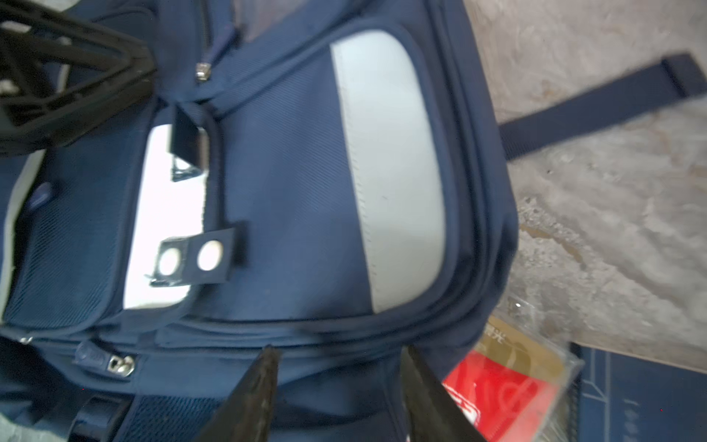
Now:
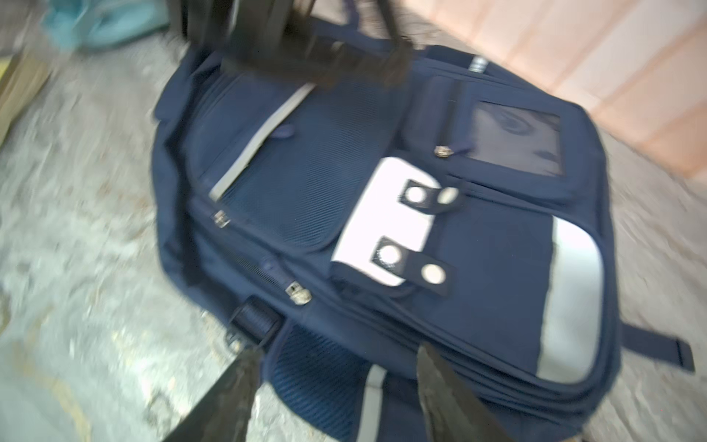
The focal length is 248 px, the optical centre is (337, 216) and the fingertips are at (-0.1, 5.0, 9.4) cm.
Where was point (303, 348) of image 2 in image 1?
[152, 420]
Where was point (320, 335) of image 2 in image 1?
[167, 395]
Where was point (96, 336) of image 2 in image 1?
out of view
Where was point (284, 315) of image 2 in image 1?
[129, 392]
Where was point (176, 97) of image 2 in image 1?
out of view
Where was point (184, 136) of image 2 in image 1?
out of view
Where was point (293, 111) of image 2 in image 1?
[43, 164]
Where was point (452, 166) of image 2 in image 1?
[221, 78]
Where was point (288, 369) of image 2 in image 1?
out of view
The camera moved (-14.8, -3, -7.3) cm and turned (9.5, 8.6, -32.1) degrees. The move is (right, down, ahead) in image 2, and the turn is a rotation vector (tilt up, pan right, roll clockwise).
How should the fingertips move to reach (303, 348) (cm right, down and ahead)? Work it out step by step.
In image 1: (152, 420)
Lens distortion: small
Corrected for the turn = (152, 420) rotated by (-9.5, -8.6, 32.1) degrees = (-75, 349)
Disparity in x = -75 - 303 = -378 px
Pixels from centre = -75 - 337 = -412 px
Depth = (focal length × move right - pixels from centre × move ahead) / disparity = (248 × (-14.8) - (-412) × (-7.3)) / (-378) = (-3670.4 - 3007.6) / (-378) = -6678 / (-378) = 17.7 cm
Right of the camera ≈ -2.4 cm
Down from the camera ≈ 8.9 cm
From the fingertips = (right, down, depth) - fingertips = (-2.4, 8.9, 17.7) - (-0.1, 5.0, 9.4) = (-2.3, 3.9, 8.3) cm
If I closed now, would that point be between the fingertips? no
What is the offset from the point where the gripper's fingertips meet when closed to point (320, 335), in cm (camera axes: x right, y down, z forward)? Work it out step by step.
In image 1: (167, 395)
Lens distortion: small
Corrected for the turn = (167, 395) rotated by (-9.5, -8.6, 32.1) degrees = (-28, 328)
Disparity in x = -28 - 320 = -348 px
Pixels from centre = -28 - 337 = -365 px
Depth = (focal length × move right - pixels from centre × move ahead) / disparity = (248 × (-14.8) - (-365) × (-7.3)) / (-348) = (-3670.4 - 2664.5) / (-348) = -6334.9 / (-348) = 18.2 cm
Right of the camera ≈ -1.2 cm
Down from the camera ≈ 8.2 cm
From the fingertips = (right, down, depth) - fingertips = (-1.2, 8.2, 18.2) - (-0.1, 5.0, 9.4) = (-1.1, 3.2, 8.8) cm
If I closed now, would that point be between the fingertips? no
